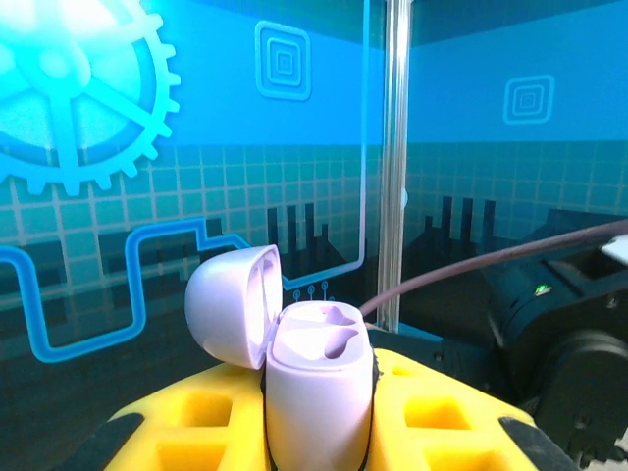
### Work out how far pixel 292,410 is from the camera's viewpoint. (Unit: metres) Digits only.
0.07

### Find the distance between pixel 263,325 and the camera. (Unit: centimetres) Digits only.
8

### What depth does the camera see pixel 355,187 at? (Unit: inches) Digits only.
31

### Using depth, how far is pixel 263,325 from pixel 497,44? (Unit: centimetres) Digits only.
74

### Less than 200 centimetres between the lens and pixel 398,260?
yes

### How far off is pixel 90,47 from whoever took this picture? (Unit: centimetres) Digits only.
44

